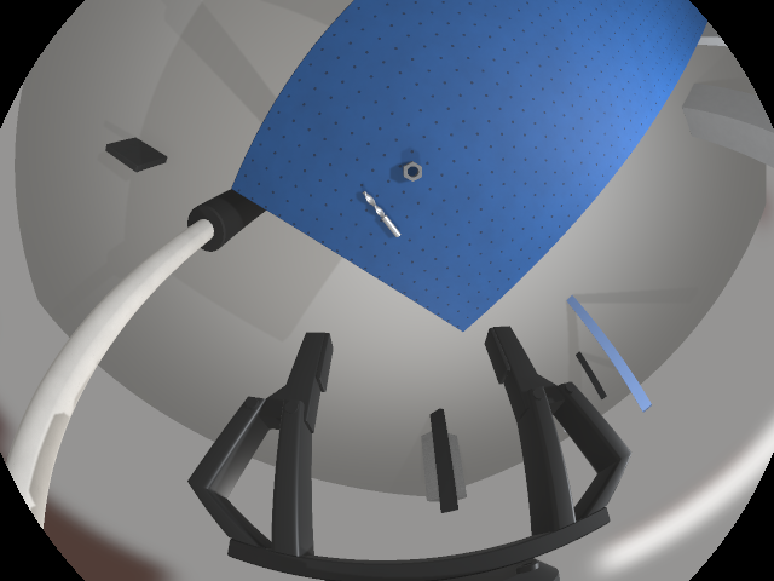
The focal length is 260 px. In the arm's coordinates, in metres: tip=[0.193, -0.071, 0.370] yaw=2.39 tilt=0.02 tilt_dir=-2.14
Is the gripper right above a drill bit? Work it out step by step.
Drill bit: at (382, 214)
Spot straight below the gripper: (392, 188)
Gap right in the image ≈ -0.015 m
Gap up in the image ≈ -0.039 m
Image right, in the arm's axes = (cos(yaw), sin(yaw)) = (cos(2.39), sin(2.39)) = (-0.731, 0.683)
Image up, in the arm's axes = (-sin(yaw), cos(yaw)) = (-0.683, -0.731)
Move = gap right × image right + gap up × image up = -0.015 × (-0.731, 0.683) + (-0.039) × (-0.683, -0.731) = (0.038, 0.018) m
Goal = tip + move = (0.193, -0.071) + (0.038, 0.018) = (0.231, -0.053) m
Distance to move = √(0.038² + 0.018²) = 0.042 m
Lined up (within 0.02 m)? 0.042 ≥ 0.02, so no
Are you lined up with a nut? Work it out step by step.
Nut: at (413, 177)
Spot straight below the gripper: (392, 188)
Gap right in the image ≈ 0.029 m
Gap up in the image ≈ 0.020 m
Image right, in the arm's axes = (cos(yaw), sin(yaw)) = (cos(2.39), sin(2.39)) = (-0.731, 0.683)
Image up, in the arm's axes = (-sin(yaw), cos(yaw)) = (-0.683, -0.731)
Move = gap right × image right + gap up × image up = 0.029 × (-0.731, 0.683) + 0.020 × (-0.683, -0.731) = (-0.035, 0.005) m
Goal = tip + move = (0.193, -0.071) + (-0.035, 0.005) = (0.158, -0.066) m
Distance to move = √((-0.035)² + 0.005²) = 0.035 m
Lined up (within 0.02 m)? 0.035 ≥ 0.02, so no
